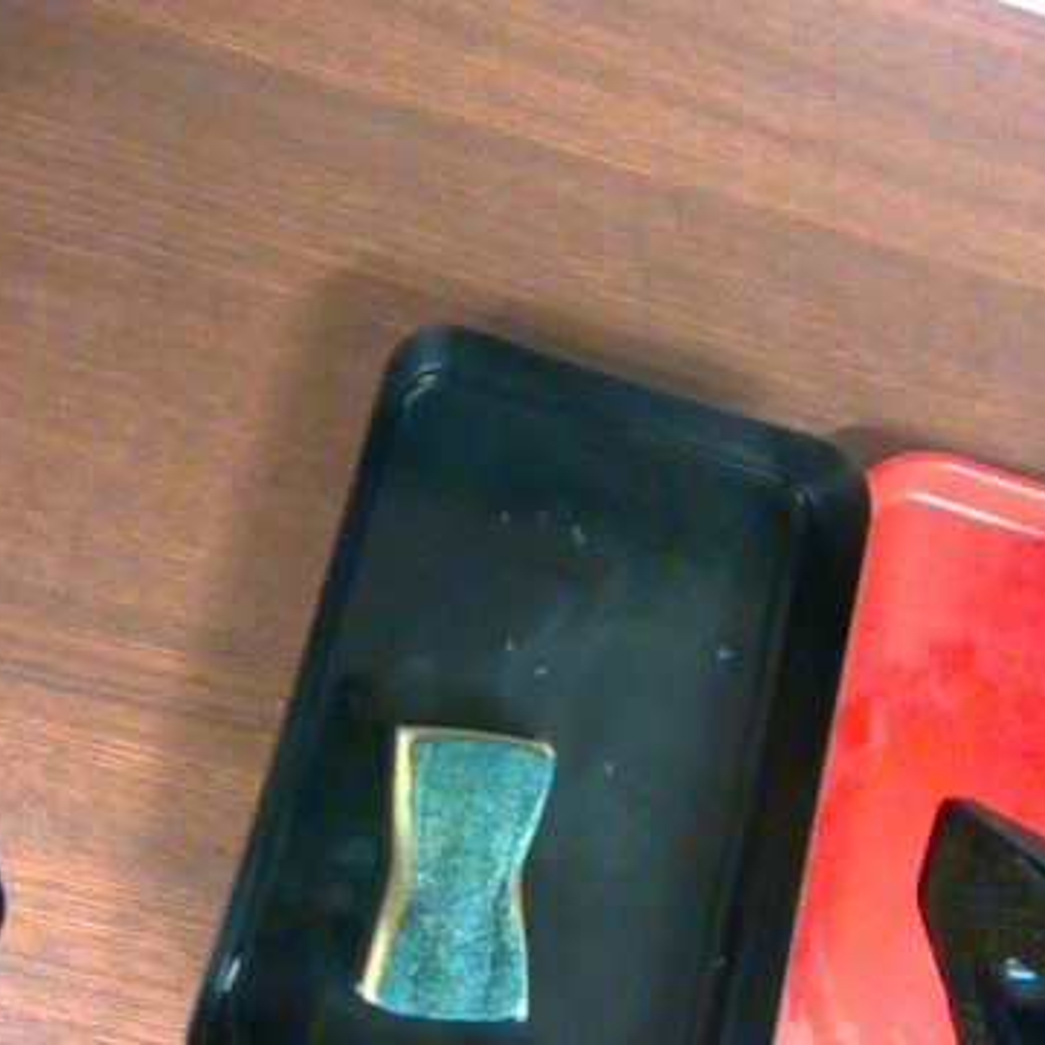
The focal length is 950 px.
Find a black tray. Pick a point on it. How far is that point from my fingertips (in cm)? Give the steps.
Where the fingertips would meet: pixel (456, 858), depth ≈ 9.5 cm
Black tray: pixel (590, 590), depth ≈ 36.7 cm
Forward = object depth − fingertip depth = 36.7 − 9.5 = 27.2 cm
Right of the fingertips ≈ 4.9 cm
Down from the fingertips ≈ -0.8 cm
Straight-line distance = √(forward² + right² + down²) = √(27.2² + 4.9² + (-0.8)²) = 27.6 cm
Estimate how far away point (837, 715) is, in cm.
33.6
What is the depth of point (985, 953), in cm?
8.5
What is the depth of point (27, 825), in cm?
32.7
